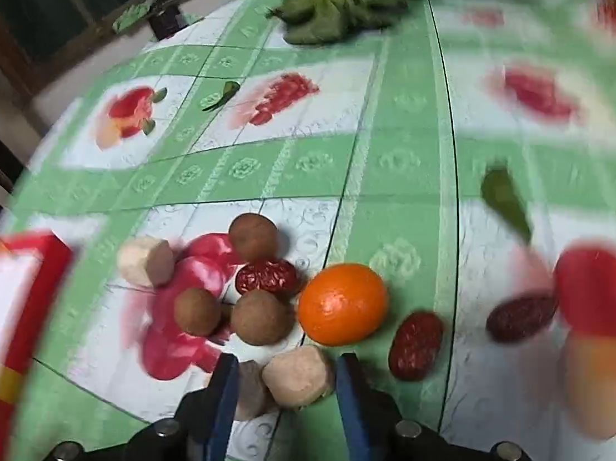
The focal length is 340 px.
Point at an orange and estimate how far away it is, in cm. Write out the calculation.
Pixel: (343, 305)
Edge pixels: (304, 330), (381, 279)
Size in the image = sqrt((381 - 304)^2 + (330 - 279)^2) = 92 px
Real size: about 3.3 cm
Depth = focal length * real size / size in the image = 340 * 3.3 / 92 = 12.2 cm
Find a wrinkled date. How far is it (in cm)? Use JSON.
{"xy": [414, 350], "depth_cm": 10.6}
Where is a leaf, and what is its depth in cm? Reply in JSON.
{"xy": [497, 188], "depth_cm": 14.3}
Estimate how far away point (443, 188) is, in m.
0.155
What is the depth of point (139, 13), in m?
0.954
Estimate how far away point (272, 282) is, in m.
0.143
